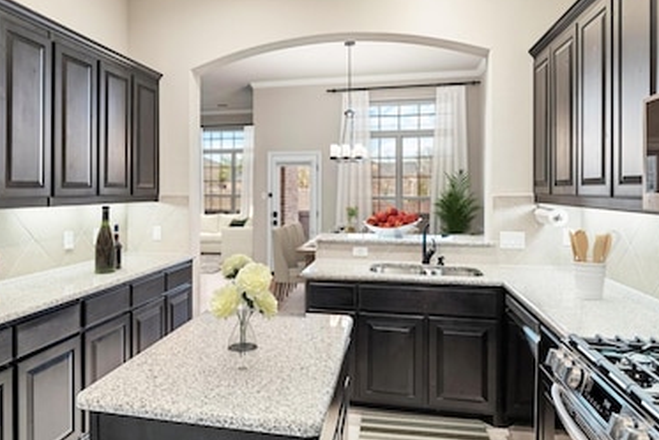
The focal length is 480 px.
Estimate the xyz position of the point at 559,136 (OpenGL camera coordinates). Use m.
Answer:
(1.39, 0.52, -3.01)

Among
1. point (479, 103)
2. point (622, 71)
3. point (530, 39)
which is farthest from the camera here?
point (479, 103)

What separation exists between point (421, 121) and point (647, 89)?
5874mm

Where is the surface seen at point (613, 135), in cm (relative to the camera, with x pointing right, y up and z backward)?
(130, 40, -230)

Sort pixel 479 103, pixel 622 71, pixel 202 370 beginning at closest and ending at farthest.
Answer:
pixel 202 370 → pixel 622 71 → pixel 479 103

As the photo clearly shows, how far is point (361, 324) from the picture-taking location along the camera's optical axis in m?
3.24

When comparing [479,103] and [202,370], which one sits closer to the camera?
[202,370]

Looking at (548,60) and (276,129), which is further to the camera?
(276,129)

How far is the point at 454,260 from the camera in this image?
372 cm

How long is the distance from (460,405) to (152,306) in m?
2.16

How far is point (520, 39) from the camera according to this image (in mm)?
3526

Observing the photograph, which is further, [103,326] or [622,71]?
[103,326]

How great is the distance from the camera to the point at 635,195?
2131 millimetres

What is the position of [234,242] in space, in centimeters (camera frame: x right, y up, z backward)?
(-172, -38, -832)

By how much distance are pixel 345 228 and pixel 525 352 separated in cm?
408

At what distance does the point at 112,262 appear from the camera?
321 centimetres

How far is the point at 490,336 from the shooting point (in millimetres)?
3125

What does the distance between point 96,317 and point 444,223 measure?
17.3ft

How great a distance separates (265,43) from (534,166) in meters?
2.29

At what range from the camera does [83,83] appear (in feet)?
9.73

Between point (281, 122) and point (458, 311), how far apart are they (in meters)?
5.64

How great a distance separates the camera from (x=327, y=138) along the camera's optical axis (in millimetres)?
7961

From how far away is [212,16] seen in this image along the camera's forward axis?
385cm
